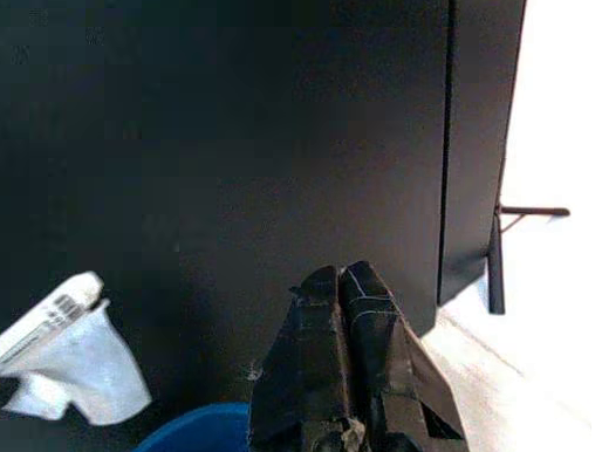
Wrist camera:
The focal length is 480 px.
please estimate depth for pixel (x=157, y=113)
(Unit: inches)
15.1 in
Check whether pixel (x=165, y=429) lies at a greater depth than pixel (x=478, y=314).
No
What's the distance from my viewpoint to pixel (x=2, y=109), in inches?
12.5 in
In terms of distance to the camera, which is greater: pixel (x=223, y=108) or pixel (x=59, y=15)?
Pixel (x=223, y=108)
Between pixel (x=2, y=109) and pixel (x=165, y=429), what's the distance, in inches?
14.8 in
In this picture, how far from the camera is pixel (x=466, y=235), in inches?
33.2 in
